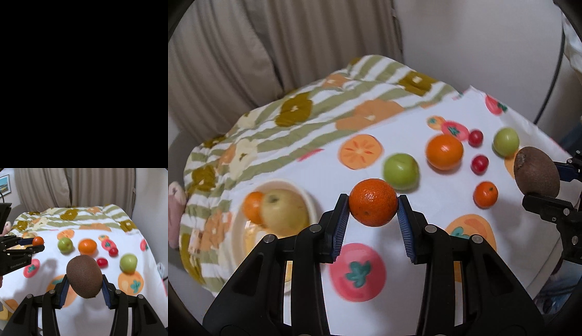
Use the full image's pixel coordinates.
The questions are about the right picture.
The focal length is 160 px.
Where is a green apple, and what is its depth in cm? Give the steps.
Position in the image: (400, 171)
Endpoints: (382, 173), (420, 173)
Span in the image = 420 - 382 = 38 px
Physical span ≈ 5.2 cm
Distance = focal length × physical span / span in the image = 160 × 5.2 / 38 = 21.9 cm
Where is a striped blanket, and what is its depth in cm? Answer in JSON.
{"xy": [298, 116], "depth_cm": 74.9}
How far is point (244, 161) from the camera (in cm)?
61.7
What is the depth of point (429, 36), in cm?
79.3
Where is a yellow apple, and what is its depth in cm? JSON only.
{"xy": [284, 212], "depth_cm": 17.2}
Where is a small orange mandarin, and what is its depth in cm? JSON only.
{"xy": [373, 202], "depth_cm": 10.3}
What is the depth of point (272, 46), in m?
0.710
